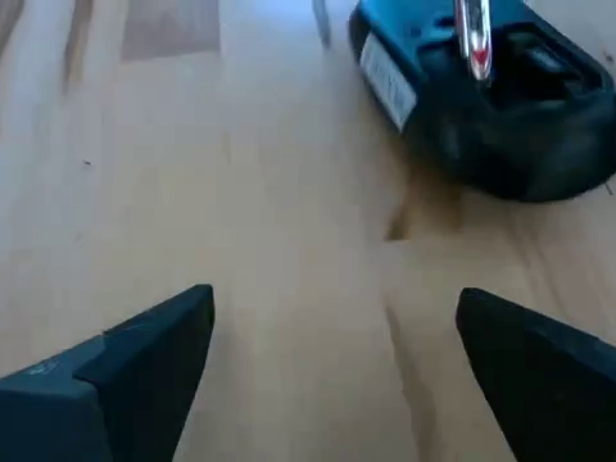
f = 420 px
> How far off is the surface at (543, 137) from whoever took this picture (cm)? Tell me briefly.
Somewhere near 11.3 cm.
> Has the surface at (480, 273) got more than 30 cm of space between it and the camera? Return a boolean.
False
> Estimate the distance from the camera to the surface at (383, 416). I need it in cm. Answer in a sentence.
It's roughly 10.6 cm from the lens.
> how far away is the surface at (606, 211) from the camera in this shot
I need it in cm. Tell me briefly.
13.6 cm or so.
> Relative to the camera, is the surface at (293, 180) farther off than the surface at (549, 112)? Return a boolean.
True
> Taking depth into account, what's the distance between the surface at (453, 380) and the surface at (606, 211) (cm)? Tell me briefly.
approx 7.9 cm
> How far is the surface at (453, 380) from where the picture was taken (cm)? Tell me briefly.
About 11.0 cm.
